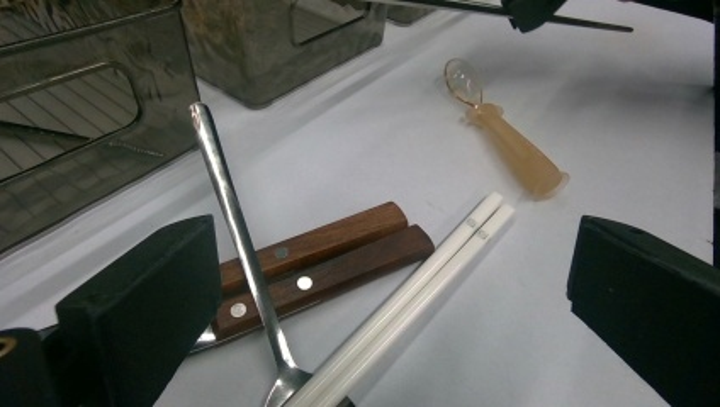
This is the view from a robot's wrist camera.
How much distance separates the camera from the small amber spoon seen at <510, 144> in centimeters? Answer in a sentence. It's roughly 21.8 centimeters from the lens.
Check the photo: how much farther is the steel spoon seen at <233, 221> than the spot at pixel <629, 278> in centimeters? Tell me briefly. Around 8.4 centimeters, I think.
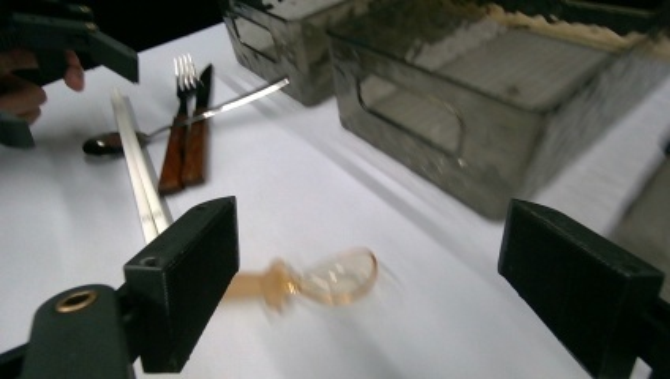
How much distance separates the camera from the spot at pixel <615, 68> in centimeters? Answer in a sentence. It's roughly 17.2 centimeters from the lens.
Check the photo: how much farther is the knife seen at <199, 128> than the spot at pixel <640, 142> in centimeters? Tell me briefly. Around 6.4 centimeters, I think.
